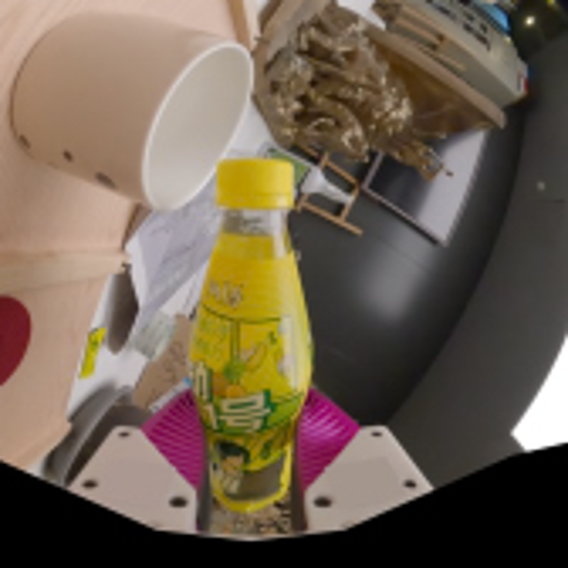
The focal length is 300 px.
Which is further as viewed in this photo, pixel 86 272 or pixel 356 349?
pixel 356 349

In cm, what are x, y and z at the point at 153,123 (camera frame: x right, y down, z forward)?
(-3.8, -4.9, 7.3)

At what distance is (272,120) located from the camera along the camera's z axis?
475 millimetres

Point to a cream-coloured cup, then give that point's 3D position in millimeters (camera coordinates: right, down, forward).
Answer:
[136, 120], at (-44, -51, 73)

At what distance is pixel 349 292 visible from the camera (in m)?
2.49

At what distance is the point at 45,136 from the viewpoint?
7.9 centimetres

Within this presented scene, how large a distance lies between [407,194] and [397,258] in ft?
1.82

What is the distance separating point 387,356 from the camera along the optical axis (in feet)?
8.56

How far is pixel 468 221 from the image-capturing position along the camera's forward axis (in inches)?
93.14

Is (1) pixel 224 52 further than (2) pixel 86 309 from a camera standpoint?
No

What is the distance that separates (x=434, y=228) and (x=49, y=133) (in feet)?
8.69

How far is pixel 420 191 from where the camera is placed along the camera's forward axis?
222.0 centimetres

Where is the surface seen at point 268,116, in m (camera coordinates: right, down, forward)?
(-0.020, -0.293, 0.461)

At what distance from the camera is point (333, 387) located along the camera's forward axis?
2.67 meters

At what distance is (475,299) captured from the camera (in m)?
2.45

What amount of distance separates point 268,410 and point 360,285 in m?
2.46

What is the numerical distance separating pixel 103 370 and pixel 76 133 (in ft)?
1.39

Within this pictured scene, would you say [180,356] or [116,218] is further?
[180,356]

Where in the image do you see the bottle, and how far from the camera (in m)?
(248, 353), 0.104 m
